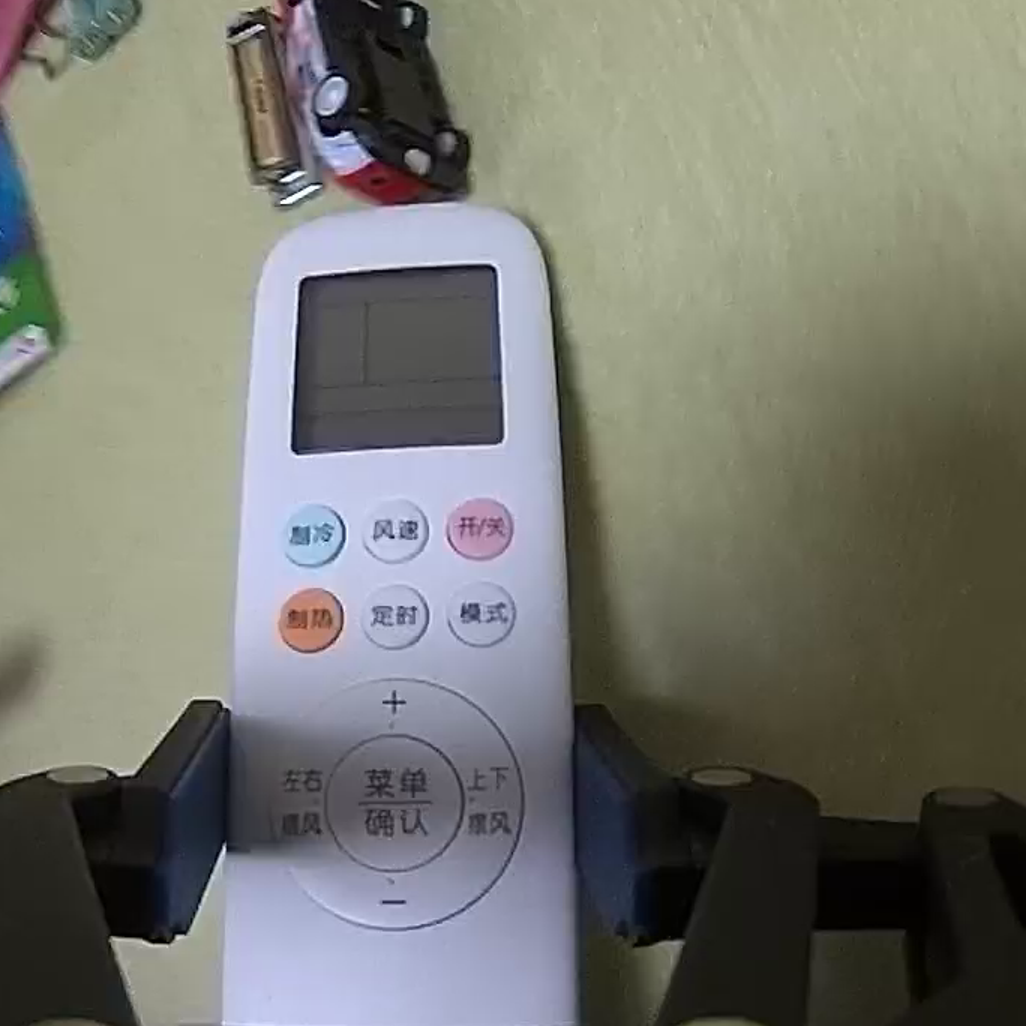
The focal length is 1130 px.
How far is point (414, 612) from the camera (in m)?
0.14
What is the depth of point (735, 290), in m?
0.14
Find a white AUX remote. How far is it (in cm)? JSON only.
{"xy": [398, 833], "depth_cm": 12.9}
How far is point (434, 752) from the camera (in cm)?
13.2
